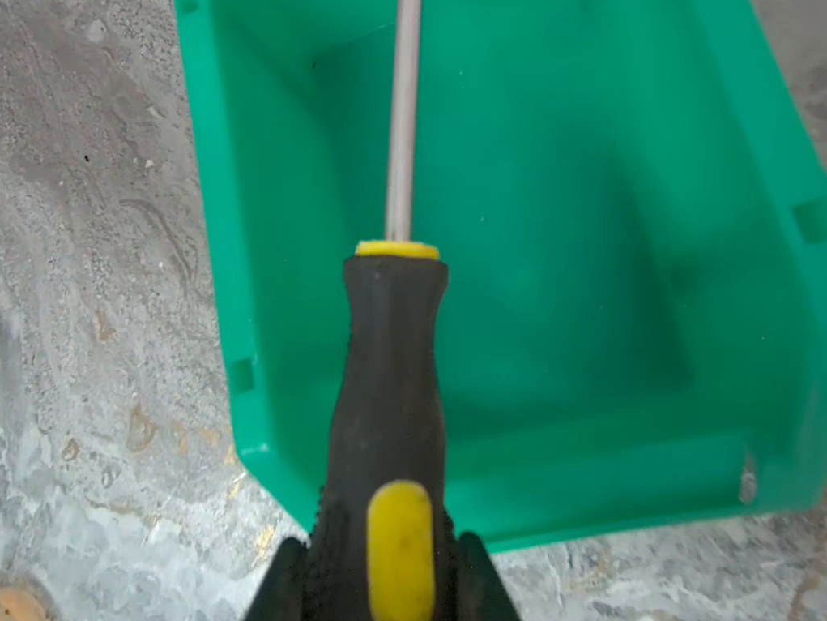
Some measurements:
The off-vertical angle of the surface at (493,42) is 89°.
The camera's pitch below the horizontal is 77°.
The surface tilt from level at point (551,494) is 24°.
